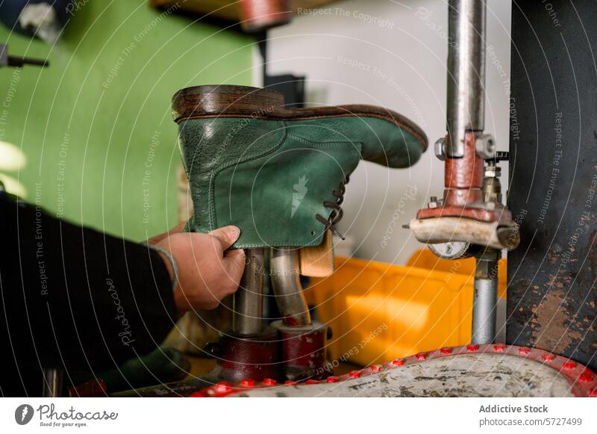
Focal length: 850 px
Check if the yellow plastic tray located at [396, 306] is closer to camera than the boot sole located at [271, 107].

Nope.

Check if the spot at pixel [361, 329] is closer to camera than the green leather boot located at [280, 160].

Nope.

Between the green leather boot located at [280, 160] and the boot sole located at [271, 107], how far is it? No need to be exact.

About 7 centimetres.

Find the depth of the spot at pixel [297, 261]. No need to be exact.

About 112 centimetres.

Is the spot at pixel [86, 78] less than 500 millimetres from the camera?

Nope.

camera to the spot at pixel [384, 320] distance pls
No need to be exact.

About 121 centimetres.

